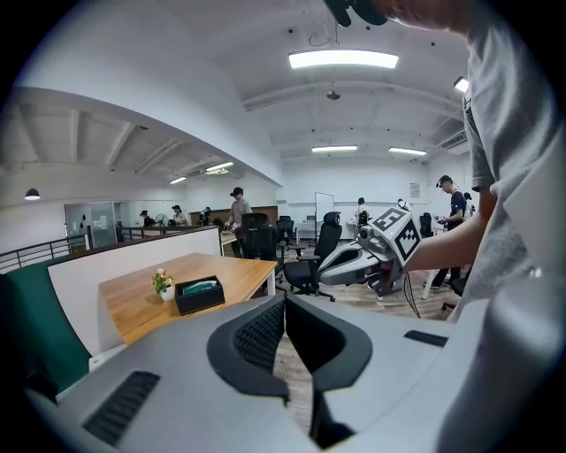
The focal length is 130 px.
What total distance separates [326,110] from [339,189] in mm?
2661

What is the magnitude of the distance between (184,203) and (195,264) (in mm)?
7137

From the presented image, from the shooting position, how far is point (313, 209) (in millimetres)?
4855

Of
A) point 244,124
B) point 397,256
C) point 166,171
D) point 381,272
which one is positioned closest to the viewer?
point 397,256

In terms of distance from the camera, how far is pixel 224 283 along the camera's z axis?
72.9cm

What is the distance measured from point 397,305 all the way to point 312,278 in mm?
1227

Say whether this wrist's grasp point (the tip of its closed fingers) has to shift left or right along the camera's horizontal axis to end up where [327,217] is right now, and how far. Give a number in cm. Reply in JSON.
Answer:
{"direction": "right", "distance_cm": 56.8}

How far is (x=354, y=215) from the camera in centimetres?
442.8

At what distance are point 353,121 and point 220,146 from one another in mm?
3348

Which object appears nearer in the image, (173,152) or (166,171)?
(173,152)

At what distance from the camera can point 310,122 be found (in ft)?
9.879

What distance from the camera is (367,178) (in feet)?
13.537

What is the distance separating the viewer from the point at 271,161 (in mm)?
3835

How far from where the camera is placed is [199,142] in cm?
148.0

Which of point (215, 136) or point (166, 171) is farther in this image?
point (166, 171)

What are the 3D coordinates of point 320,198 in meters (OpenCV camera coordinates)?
(1.189, -0.879, 4.048)

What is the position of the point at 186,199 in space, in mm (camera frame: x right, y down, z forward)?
(-5498, -1541, 6540)

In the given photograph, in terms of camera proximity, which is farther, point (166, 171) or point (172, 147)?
point (166, 171)

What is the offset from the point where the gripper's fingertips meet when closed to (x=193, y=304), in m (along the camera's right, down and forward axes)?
(-0.384, 0.276, 0.340)

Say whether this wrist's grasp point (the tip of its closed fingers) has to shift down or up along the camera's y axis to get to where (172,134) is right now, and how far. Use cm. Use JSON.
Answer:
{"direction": "up", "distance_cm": 118.3}

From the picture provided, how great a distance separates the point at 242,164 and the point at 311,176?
2.951 metres

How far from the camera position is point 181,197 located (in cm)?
607.1

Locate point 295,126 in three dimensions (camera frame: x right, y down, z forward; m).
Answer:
(0.366, -2.816, 3.199)

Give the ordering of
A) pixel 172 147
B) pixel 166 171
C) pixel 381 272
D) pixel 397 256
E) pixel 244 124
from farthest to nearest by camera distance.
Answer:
pixel 166 171
pixel 172 147
pixel 244 124
pixel 381 272
pixel 397 256

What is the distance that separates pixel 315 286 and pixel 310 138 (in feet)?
13.867

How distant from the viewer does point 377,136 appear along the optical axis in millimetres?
3091

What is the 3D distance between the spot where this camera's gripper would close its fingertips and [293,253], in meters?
3.523
